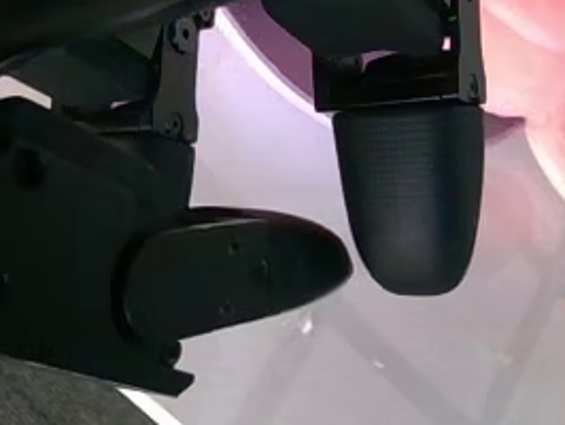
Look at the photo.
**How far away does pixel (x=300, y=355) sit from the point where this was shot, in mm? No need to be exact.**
296

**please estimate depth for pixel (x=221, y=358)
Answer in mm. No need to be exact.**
279

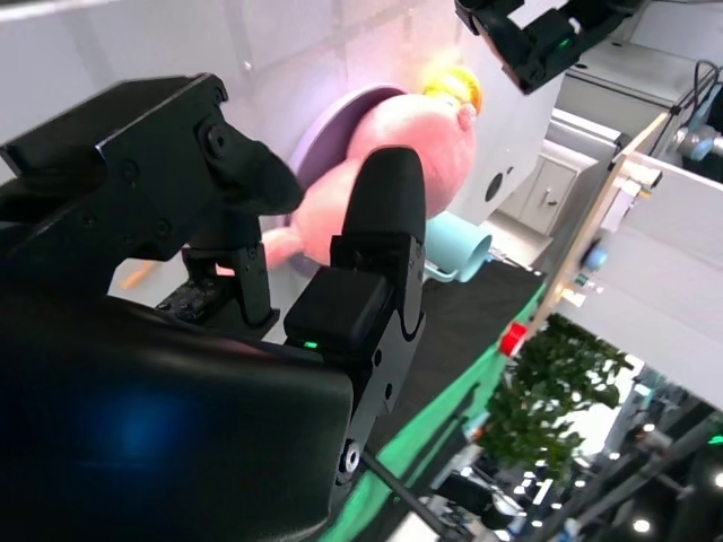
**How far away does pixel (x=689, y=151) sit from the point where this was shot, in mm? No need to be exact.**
2161

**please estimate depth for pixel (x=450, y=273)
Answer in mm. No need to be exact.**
594

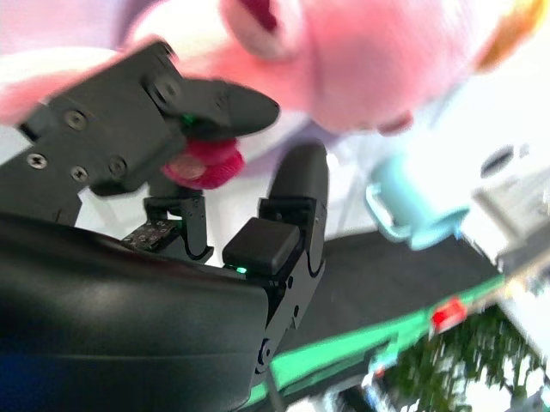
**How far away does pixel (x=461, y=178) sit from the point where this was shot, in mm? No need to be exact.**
532

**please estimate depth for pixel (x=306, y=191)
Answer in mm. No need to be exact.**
139

